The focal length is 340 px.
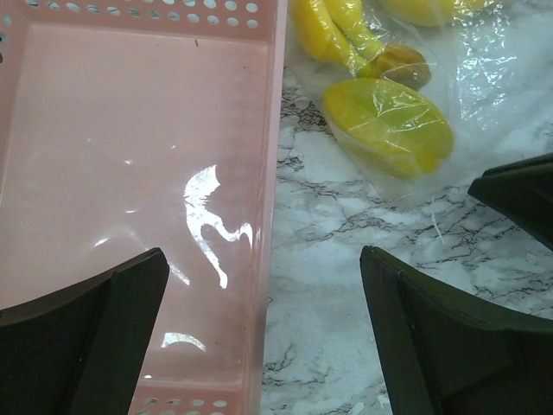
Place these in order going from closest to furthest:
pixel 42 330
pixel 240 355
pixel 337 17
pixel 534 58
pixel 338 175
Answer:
pixel 42 330, pixel 337 17, pixel 240 355, pixel 338 175, pixel 534 58

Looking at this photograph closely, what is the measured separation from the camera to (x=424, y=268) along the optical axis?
0.847 ft

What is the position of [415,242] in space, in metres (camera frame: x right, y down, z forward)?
(0.104, 0.023, 0.260)

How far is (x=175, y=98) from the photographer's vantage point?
266 mm

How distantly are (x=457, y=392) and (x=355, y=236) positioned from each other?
18.9 cm

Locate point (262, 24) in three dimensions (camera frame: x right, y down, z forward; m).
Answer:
(-0.013, -0.142, 0.255)

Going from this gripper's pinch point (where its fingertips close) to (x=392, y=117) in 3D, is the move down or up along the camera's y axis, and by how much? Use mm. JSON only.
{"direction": "up", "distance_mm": 80}

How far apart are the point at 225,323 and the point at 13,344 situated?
19.1cm

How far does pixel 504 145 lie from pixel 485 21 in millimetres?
112

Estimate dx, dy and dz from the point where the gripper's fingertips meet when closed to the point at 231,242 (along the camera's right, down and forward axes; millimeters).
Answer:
(-29, 4, 103)

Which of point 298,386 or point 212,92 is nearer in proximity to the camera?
point 298,386

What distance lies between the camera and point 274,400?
0.240 meters

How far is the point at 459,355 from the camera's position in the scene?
0.070 m

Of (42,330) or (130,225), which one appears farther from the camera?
(130,225)

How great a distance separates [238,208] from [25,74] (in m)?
0.198

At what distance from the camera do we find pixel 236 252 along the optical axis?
25.2 cm

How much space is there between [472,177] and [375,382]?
0.176 metres

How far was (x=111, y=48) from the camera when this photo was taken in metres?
0.268

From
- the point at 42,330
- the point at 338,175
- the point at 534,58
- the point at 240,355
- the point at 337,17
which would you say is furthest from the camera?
the point at 534,58

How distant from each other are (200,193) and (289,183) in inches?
2.65

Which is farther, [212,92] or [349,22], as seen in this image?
[212,92]

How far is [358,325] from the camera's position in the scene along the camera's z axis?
250mm

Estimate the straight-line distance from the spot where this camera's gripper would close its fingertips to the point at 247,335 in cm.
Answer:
11.7

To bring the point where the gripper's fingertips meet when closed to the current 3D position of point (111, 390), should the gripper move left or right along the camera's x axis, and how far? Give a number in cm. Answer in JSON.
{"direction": "left", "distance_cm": 4.2}

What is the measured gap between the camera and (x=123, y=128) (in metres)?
0.260

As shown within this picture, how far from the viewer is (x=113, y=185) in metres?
0.254

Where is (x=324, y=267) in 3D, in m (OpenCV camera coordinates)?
(0.034, 0.042, 0.254)
